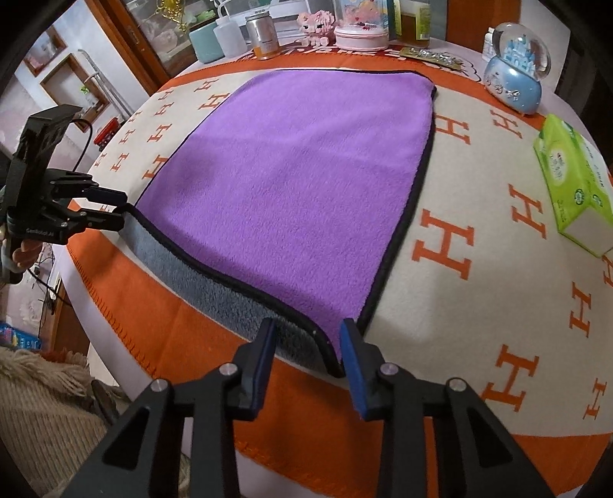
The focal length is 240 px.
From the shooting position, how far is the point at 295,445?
4.79 inches

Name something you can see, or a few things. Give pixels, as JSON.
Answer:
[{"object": "blue snow globe", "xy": [515, 77]}, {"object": "pink lidded dish", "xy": [360, 36]}]

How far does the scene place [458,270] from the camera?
0.141 m

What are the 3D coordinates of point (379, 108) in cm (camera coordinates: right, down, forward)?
(7.7, -16.5, 20.2)

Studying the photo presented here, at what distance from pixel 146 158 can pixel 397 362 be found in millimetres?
410

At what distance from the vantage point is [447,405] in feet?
0.189

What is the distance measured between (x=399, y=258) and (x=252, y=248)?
0.353 ft

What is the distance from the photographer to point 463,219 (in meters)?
0.153

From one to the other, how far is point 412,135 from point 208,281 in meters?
0.213

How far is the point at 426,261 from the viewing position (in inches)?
5.84

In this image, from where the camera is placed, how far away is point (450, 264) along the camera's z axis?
0.144 metres

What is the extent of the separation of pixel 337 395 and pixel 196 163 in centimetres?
26.2

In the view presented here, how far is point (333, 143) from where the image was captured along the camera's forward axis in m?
0.196

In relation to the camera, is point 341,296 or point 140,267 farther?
point 140,267

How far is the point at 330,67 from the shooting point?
27.0 centimetres

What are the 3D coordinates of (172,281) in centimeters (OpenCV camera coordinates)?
(-11.0, 1.5, 16.9)

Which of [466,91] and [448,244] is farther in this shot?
[466,91]

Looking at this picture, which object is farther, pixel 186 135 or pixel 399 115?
pixel 186 135
